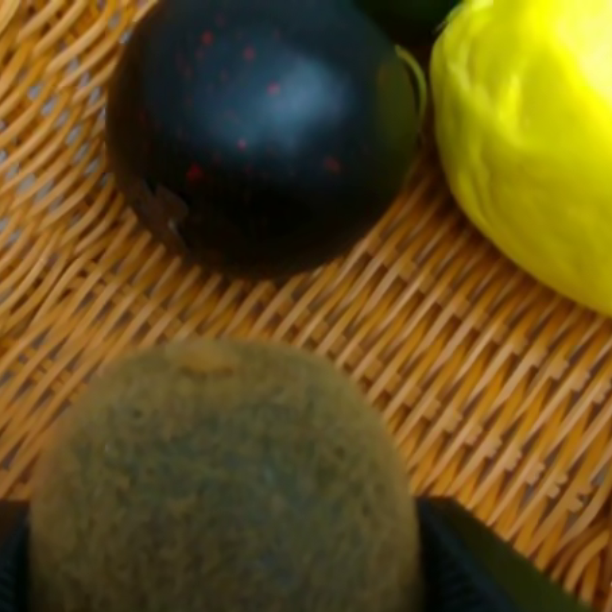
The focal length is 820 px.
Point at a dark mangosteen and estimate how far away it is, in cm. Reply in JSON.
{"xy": [260, 127], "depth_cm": 14.2}
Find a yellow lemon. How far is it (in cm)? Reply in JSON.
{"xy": [541, 150], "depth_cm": 15.0}
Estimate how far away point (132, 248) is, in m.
0.196
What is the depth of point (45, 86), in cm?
17.2
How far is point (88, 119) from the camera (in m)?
0.182
